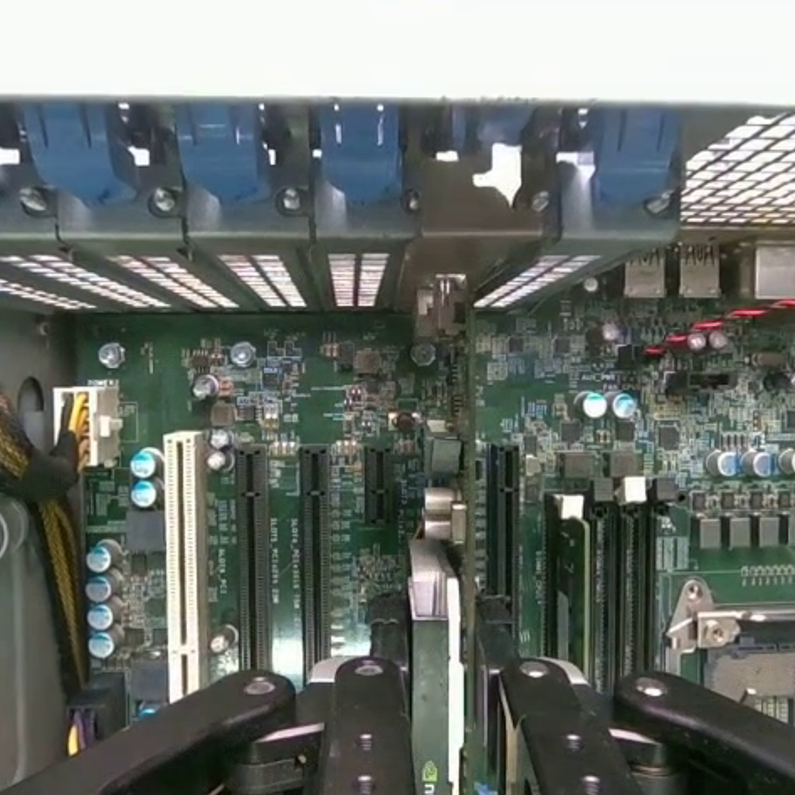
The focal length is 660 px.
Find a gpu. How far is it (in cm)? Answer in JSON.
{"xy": [436, 614], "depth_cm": 13.7}
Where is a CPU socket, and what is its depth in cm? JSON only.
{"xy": [768, 636], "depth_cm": 22.5}
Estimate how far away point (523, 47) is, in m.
0.067
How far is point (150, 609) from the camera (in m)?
0.213
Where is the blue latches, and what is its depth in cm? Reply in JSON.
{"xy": [362, 150], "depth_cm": 9.4}
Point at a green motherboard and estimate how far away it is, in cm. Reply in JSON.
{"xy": [651, 412], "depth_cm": 22.3}
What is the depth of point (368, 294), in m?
0.179
